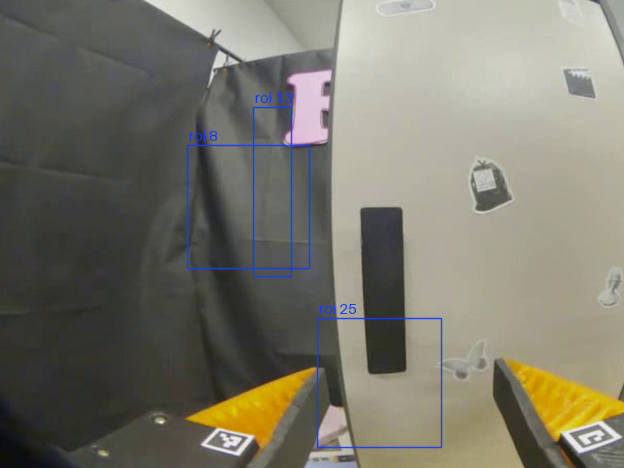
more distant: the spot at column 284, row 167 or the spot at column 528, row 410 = The spot at column 284, row 167
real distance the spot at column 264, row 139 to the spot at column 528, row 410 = 36.0 in
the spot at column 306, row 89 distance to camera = 32.7 in
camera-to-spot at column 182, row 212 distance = 37.7 in
